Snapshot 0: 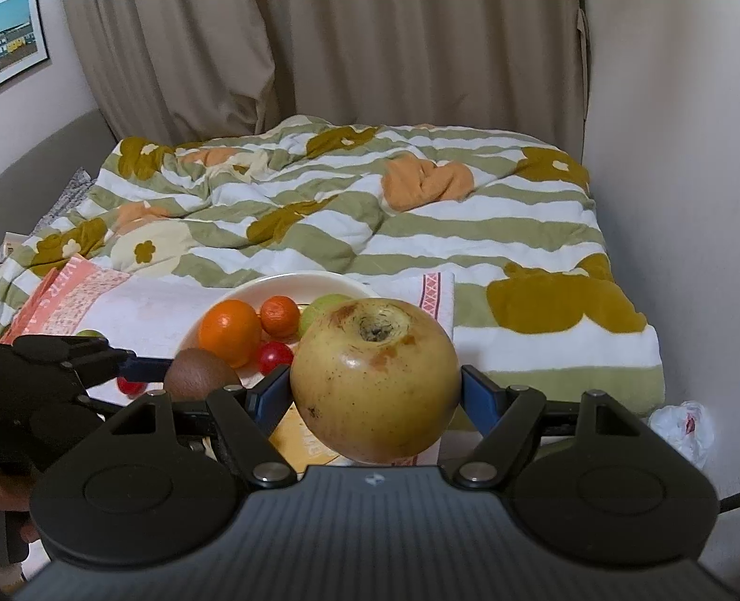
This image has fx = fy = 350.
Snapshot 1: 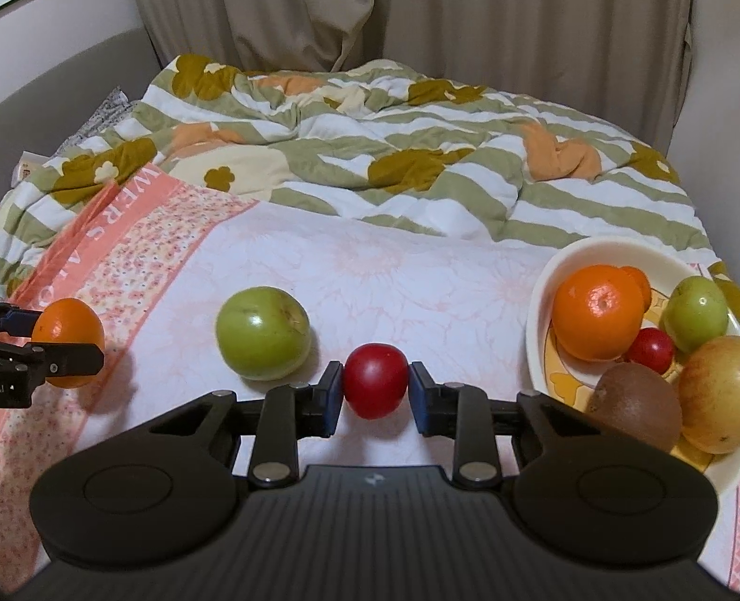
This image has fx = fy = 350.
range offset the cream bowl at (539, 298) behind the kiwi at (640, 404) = 55 millimeters
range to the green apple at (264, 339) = 169 millimeters
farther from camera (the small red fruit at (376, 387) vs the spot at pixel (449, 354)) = the spot at pixel (449, 354)
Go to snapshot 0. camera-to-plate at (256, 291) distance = 318 millimeters
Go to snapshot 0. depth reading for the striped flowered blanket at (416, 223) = 729 millimeters
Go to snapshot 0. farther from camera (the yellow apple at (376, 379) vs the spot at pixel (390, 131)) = the spot at pixel (390, 131)
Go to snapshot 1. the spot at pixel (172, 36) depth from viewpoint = 1016 millimeters
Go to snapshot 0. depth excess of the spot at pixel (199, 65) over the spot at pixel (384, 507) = 988 millimeters
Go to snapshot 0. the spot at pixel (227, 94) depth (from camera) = 1164 millimeters
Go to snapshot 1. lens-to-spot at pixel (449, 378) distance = 193 millimeters
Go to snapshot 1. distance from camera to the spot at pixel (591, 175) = 628 millimeters
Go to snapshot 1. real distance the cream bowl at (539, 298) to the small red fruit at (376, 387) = 111 millimeters
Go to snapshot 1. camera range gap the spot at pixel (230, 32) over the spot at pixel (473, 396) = 911 millimeters
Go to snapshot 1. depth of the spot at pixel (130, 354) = 209 millimeters
